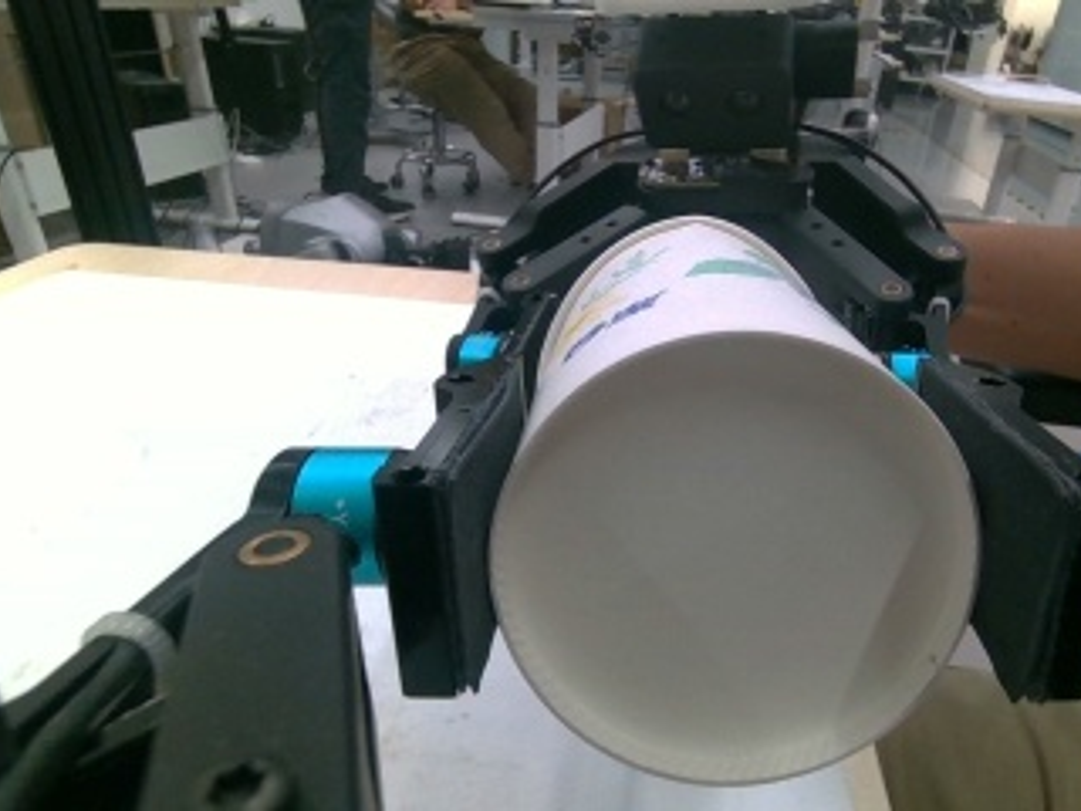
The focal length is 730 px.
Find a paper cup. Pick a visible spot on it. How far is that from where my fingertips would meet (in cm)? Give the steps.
Where the fingertips would meet: at (719, 446), depth ≈ 11.2 cm
Paper cup: at (734, 522), depth ≈ 8.3 cm
Ahead = object depth − fingertip depth = 8.3 − 11.2 = -2.9 cm
Right of the fingertips ≈ -0.1 cm
Down from the fingertips ≈ 0.7 cm
Total distance = √(ahead² + right² + down²) = √((-2.9)² + (-0.1)² + 0.7²) = 3.0 cm
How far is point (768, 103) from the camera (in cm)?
18.7
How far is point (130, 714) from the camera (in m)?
0.063
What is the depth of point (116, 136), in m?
1.132
